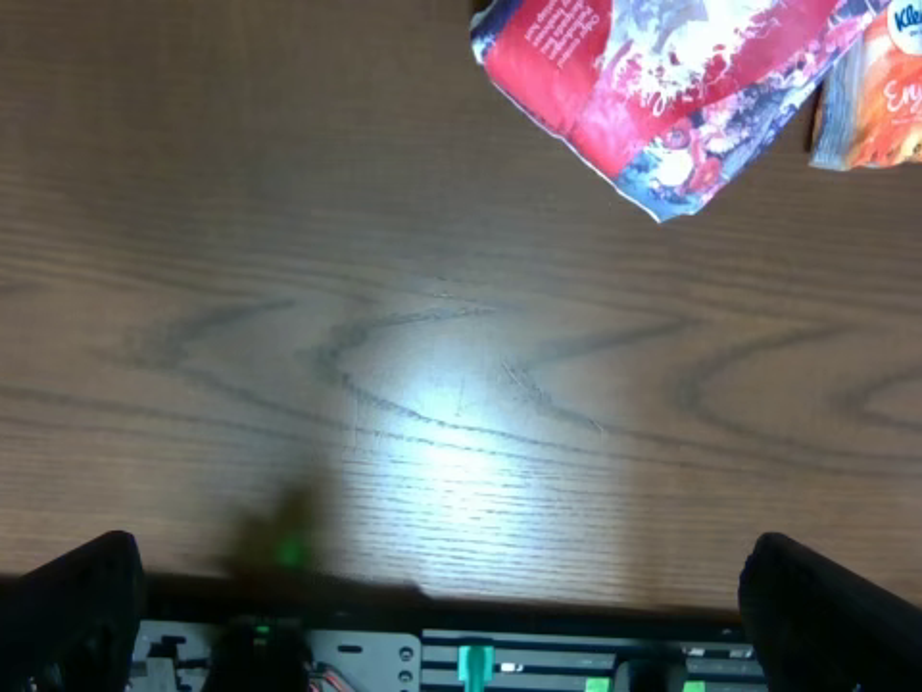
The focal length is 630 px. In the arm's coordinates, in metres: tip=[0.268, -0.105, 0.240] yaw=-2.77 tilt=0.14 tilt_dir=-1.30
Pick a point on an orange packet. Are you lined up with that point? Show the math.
Orange packet: at (888, 83)
Spot straight below the gripper: (431, 262)
Offset right in the image ≈ 0.196 m
Offset up in the image ≈ 0.088 m
Image right, in the arm's axes = (cos(yaw), sin(yaw)) = (cos(-2.77), sin(-2.77)) = (-0.932, -0.363)
Image up, in the arm's axes = (-sin(yaw), cos(yaw)) = (0.363, -0.932)
Move = offset right × image right + offset up × image up = 0.196 × (-0.932, -0.363) + 0.088 × (0.363, -0.932) = (-0.151, -0.153) m
New position = tip + move = (0.268, -0.105) + (-0.151, -0.153) = (0.117, -0.258) m
Length of the move = √((-0.151)² + (-0.153)²) = 0.215 m
Lined up (within 0.02 m)? 0.215 ≥ 0.02, so no
